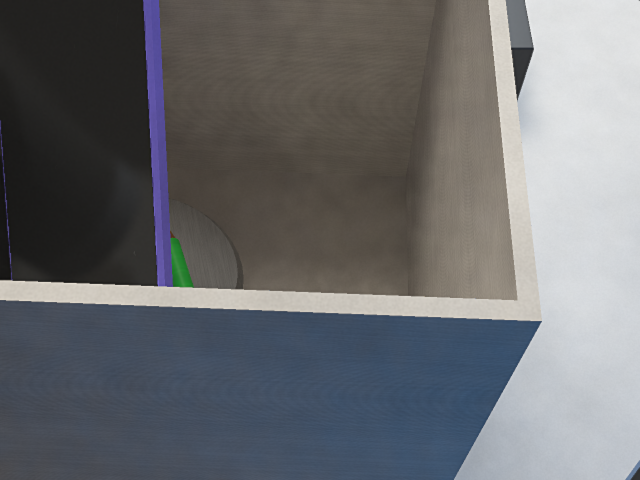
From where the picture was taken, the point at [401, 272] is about 43.4 centimetres away.
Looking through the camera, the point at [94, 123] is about 28.9 centimetres away.
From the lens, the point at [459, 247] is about 26.6 centimetres away.
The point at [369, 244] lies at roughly 44.3 centimetres from the camera.
